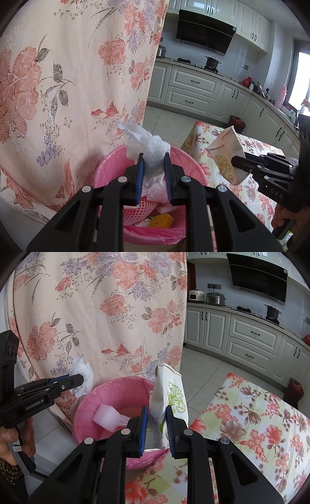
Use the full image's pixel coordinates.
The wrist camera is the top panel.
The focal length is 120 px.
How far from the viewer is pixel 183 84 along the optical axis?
1602 mm

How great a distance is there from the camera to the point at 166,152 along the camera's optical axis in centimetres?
12.4

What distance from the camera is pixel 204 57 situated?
66.70 inches

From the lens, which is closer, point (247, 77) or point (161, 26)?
point (161, 26)

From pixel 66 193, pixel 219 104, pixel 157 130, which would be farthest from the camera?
pixel 219 104

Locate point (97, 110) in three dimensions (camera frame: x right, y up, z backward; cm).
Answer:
(-13.5, 4.1, -26.1)

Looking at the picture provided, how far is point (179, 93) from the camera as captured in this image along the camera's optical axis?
66.42 inches

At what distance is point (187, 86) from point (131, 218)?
1680 millimetres

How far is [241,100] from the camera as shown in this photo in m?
1.46

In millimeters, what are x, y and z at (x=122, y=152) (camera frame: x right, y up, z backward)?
(-76, -59, -277)

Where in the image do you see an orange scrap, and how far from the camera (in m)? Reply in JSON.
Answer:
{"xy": [161, 220], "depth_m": 0.242}

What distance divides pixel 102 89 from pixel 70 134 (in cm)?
12.3

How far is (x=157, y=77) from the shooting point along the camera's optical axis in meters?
1.63

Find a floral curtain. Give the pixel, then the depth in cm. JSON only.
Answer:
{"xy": [68, 81], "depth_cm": 14.8}

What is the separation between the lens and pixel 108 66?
230 mm

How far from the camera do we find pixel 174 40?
1668 millimetres

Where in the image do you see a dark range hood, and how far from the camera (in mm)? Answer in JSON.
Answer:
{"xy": [205, 36], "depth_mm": 1382}

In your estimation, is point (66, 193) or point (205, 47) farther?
point (205, 47)

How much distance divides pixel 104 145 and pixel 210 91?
65.04 inches

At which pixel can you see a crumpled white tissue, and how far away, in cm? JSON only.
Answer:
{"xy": [149, 149], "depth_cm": 12.2}

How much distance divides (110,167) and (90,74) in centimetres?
20.7
